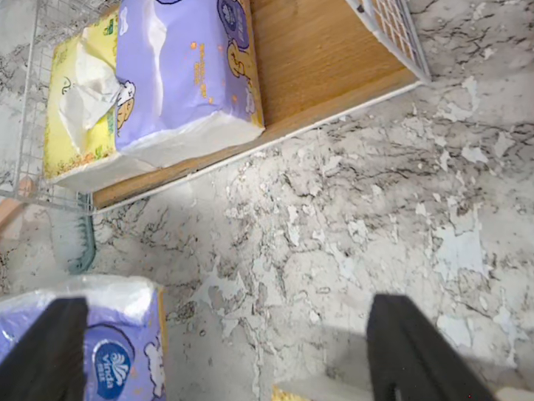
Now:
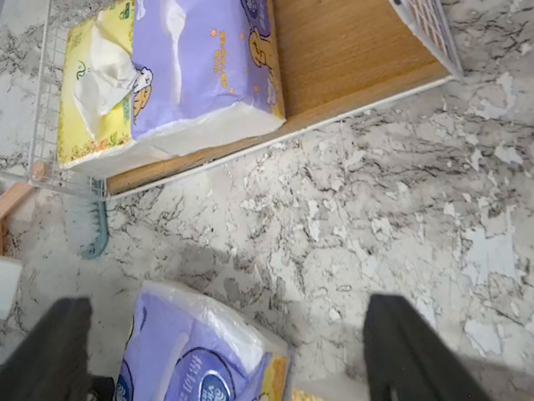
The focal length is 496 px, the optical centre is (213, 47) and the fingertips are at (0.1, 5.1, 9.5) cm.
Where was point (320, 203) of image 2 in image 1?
[299, 208]
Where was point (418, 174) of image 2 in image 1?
[391, 177]
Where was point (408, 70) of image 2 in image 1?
[379, 77]
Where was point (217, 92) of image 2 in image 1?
[197, 102]
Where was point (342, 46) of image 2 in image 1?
[317, 56]
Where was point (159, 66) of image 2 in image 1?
[141, 79]
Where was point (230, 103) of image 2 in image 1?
[210, 112]
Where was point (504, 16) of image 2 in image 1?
[468, 23]
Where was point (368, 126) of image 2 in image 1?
[343, 132]
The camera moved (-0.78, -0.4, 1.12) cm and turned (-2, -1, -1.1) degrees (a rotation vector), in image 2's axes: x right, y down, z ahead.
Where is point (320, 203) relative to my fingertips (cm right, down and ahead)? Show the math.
In image 1: (299, 208)
Lens distortion: small
Without the rotation = (299, 208) rotated by (2, 1, 1.1) degrees = (304, 191)
Parallax in x = 304 - 320 = -16 px
Pixels from centre = 304 - 213 = 91 px
Depth = (focal length × move right - pixels from centre × move ahead) / parallax = (496 × (-0.78) - 91 × 1.12) / (-16) = (-386.88 - 101.92) / (-16) = -488.8 / (-16) = 30.6 cm
Right of the camera ≈ 6.5 cm
Down from the camera ≈ 8.9 cm
Offset = (right, down, depth) - fingertips = (6.5, 8.9, 30.6) - (0.1, 5.1, 9.5) = (6.4, 3.8, 21.1) cm
Between the fingers? no
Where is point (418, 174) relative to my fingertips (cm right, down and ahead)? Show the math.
In image 1: (391, 177)
Lens distortion: small
Without the rotation = (391, 177) rotated by (2, 1, 1.1) degrees = (397, 163)
Parallax in x = 397 - 418 = -21 px
Pixels from centre = 397 - 213 = 184 px
Depth = (focal length × move right - pixels from centre × move ahead) / parallax = (496 × (-0.78) - 184 × 1.12) / (-21) = (-386.88 - 206.08) / (-21) = -592.96 / (-21) = 28.2 cm
Right of the camera ≈ 11.6 cm
Down from the camera ≈ 6.7 cm
Offset = (right, down, depth) - fingertips = (11.6, 6.7, 28.2) - (0.1, 5.1, 9.5) = (11.5, 1.6, 18.7) cm
Between the fingers? no
